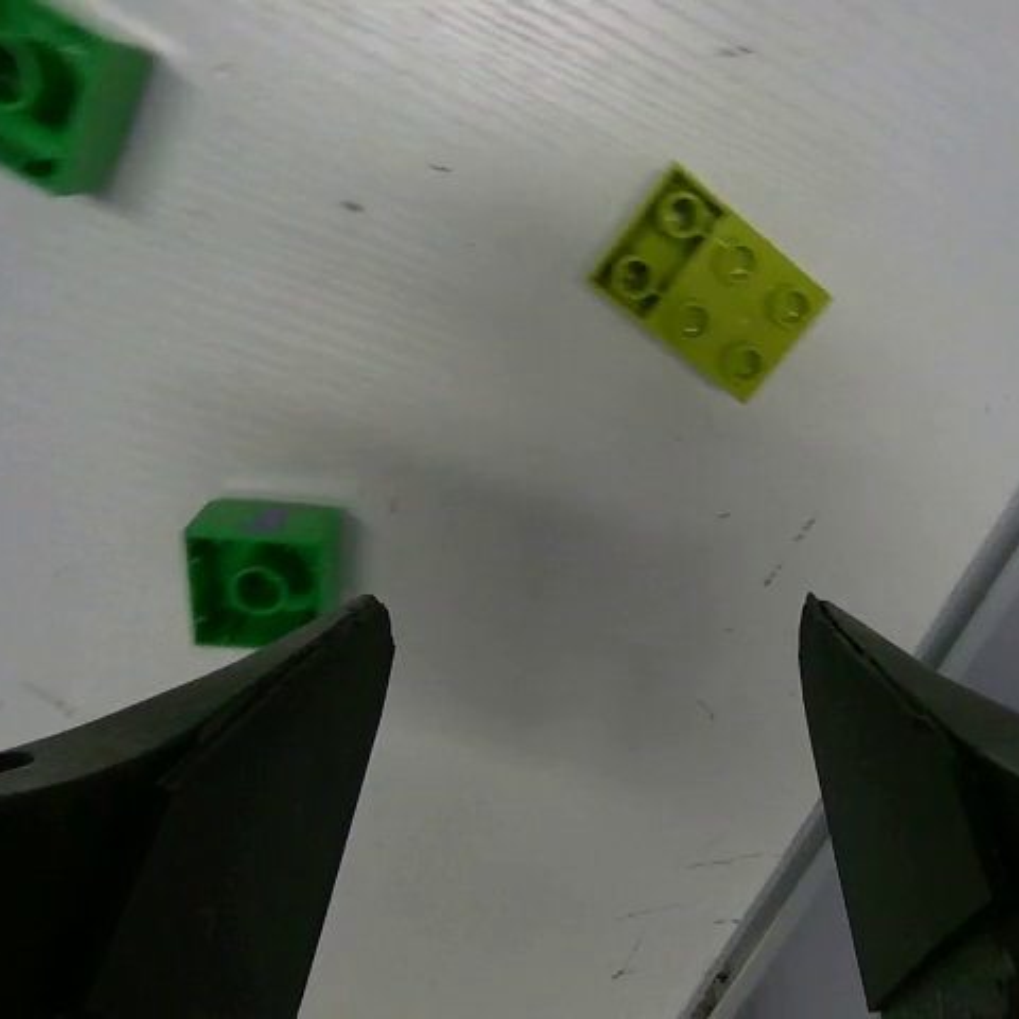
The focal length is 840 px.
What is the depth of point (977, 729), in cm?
8.7
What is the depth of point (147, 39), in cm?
16.9
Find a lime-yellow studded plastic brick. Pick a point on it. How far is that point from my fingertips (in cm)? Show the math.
Where the fingertips would meet: pixel (593, 615), depth ≈ 14.9 cm
Lime-yellow studded plastic brick: pixel (693, 270), depth ≈ 18.4 cm
Ahead = object depth − fingertip depth = 18.4 − 14.9 = 3.5 cm
Right of the fingertips ≈ 2.1 cm
Down from the fingertips ≈ -7.2 cm
Total distance = √(ahead² + right² + down²) = √(3.5² + 2.1² + (-7.2)²) = 8.3 cm
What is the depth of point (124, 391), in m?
0.197
